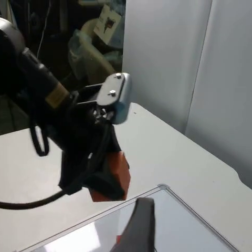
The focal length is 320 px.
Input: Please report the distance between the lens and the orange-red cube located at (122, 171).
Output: 43.1 centimeters
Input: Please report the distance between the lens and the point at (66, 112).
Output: 37.1 centimeters
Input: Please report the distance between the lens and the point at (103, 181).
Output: 40.2 centimeters
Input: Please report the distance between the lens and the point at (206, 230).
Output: 68.9 centimeters
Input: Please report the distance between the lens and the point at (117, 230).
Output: 67.0 centimeters
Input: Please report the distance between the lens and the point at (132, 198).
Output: 75.9 centimeters
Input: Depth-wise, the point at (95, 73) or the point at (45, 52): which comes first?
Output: the point at (95, 73)
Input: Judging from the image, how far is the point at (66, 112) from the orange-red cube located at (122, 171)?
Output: 11.6 centimeters
